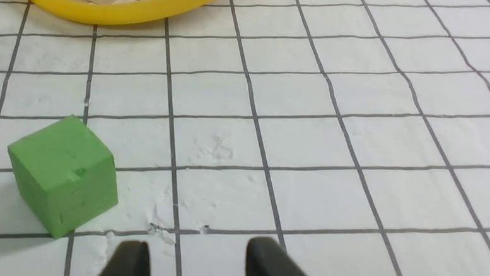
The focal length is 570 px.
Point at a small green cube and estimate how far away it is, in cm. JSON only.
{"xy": [62, 160], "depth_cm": 24.4}
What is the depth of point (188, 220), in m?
0.27
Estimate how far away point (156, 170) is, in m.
0.29
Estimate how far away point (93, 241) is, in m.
0.26
